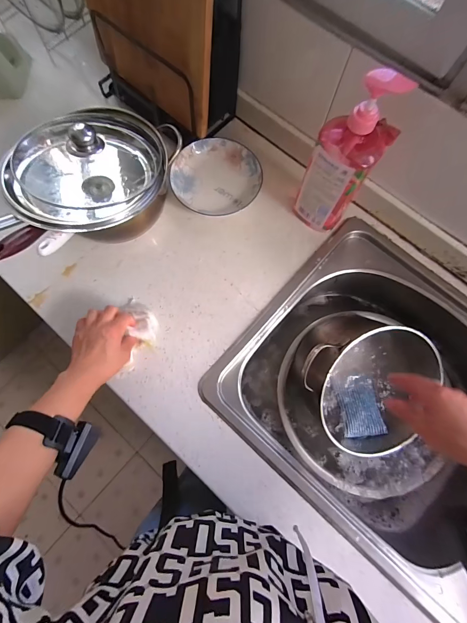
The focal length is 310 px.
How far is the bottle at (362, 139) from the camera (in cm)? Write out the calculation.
Edge pixels: (400, 74), (299, 219)
Actual span ~ 27.6 cm
Apparent span = sqrt((400 - 299)**2 + (219 - 74)**2) = 177 px
Depth = focal length * actual span / apparent span = 310 * 27.6 / 177 = 48.3 cm
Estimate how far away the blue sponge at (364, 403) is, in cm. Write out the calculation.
Edge pixels: (351, 376), (366, 438)
Actual span ~ 12.9 cm
Apparent span = sqrt((366 - 351)**2 + (438 - 376)**2) = 64 px
Depth = focal length * actual span / apparent span = 310 * 12.9 / 64 = 62.5 cm
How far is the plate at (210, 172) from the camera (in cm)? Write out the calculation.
Edge pixels: (169, 177), (263, 177)
Actual span ~ 18.6 cm
Apparent span = 263 - 169 = 94 px
Depth = focal length * actual span / apparent span = 310 * 18.6 / 94 = 61.3 cm
